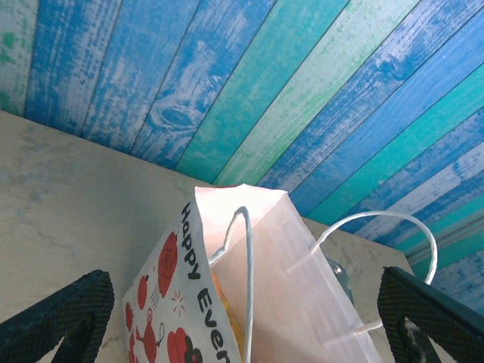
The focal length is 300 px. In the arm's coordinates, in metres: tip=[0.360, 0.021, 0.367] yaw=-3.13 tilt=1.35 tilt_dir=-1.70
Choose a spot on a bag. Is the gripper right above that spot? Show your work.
Bag: at (306, 319)
Where the gripper would land: below the image
Error right in the image ≈ 0.162 m
Error up in the image ≈ 0.078 m
Image right, in the arm's axes = (cos(yaw), sin(yaw)) = (cos(-3.13), sin(-3.13)) = (-1.000, -0.012)
Image up, in the arm's axes = (-sin(yaw), cos(yaw)) = (0.012, -1.000)
Move = error right × image right + error up × image up = 0.162 × (-1.000, -0.012) + 0.078 × (0.012, -1.000) = (-0.161, -0.080) m
New position = tip + move = (0.360, 0.021) + (-0.161, -0.080) = (0.199, -0.059) m
Length of the move = √((-0.161)² + (-0.080)²) = 0.180 m
Lined up (within 0.02 m)? 0.180 ≥ 0.02, so no
